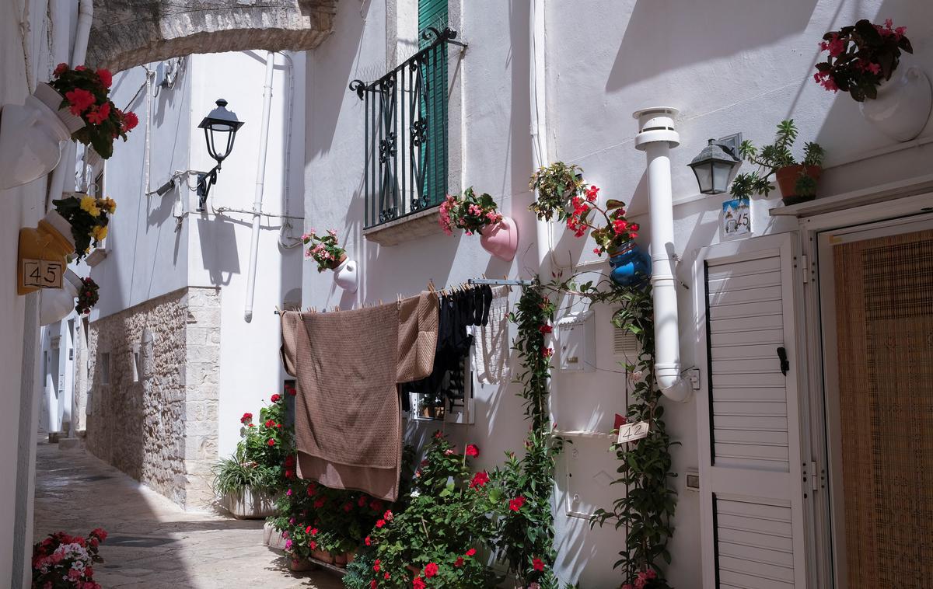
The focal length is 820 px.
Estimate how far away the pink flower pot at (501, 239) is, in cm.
559.0
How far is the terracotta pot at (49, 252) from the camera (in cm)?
348.6
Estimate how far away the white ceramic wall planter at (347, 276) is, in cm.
765.2
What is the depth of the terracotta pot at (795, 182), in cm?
362.9
